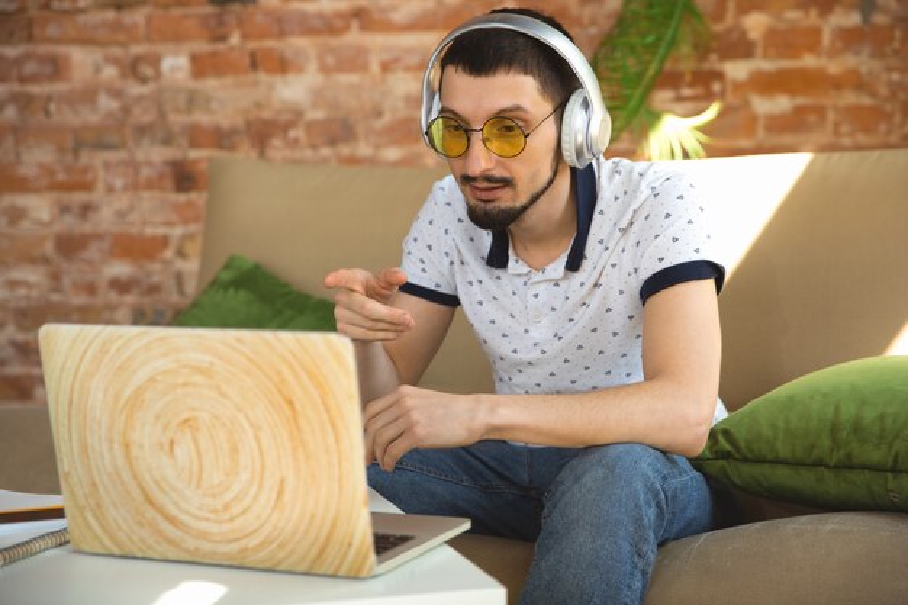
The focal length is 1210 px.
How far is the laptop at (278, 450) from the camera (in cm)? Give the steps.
Edge pixels: (64, 507), (468, 520)
True size ≈ 35.5 cm
Size in the image = √((468 − 64)² + (520 − 507)²) = 404 px
Depth = focal length × true size / size in the image = 1210 × 35.5 / 404 = 106.3 cm
